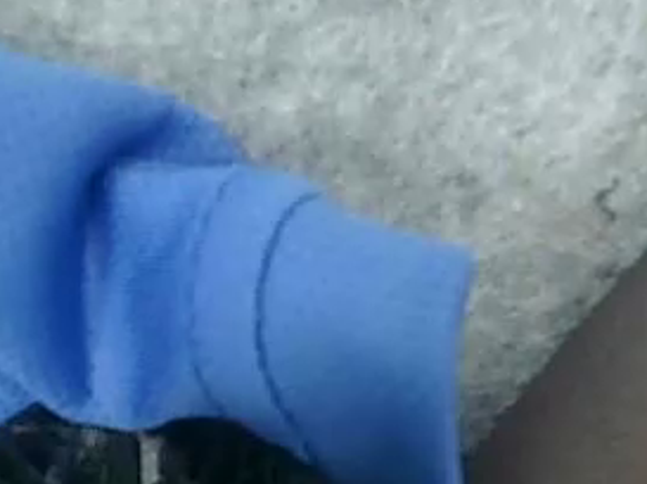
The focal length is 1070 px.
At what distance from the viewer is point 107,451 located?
0.382ft

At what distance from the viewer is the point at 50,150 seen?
0.326 feet

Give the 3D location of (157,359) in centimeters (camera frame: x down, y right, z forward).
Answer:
(1.2, -1.7, 11.0)

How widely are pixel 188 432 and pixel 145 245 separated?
2.3 centimetres

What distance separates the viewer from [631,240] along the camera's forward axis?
0.388ft

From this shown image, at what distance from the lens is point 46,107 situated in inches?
3.86

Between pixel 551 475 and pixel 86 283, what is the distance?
52 mm

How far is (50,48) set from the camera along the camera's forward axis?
0.104m

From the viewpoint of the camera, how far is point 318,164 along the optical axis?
0.111 meters

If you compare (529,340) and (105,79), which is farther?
(529,340)

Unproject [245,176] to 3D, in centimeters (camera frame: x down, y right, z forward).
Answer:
(-0.6, -0.7, 10.2)

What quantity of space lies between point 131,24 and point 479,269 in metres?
0.045

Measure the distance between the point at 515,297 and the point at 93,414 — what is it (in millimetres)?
47

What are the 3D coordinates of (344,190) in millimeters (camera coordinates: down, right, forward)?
(-5, 2, 113)

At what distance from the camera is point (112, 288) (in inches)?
4.26

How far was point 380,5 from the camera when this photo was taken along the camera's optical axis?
0.106m

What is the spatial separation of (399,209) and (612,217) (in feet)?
0.073

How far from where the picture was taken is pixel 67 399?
0.111m
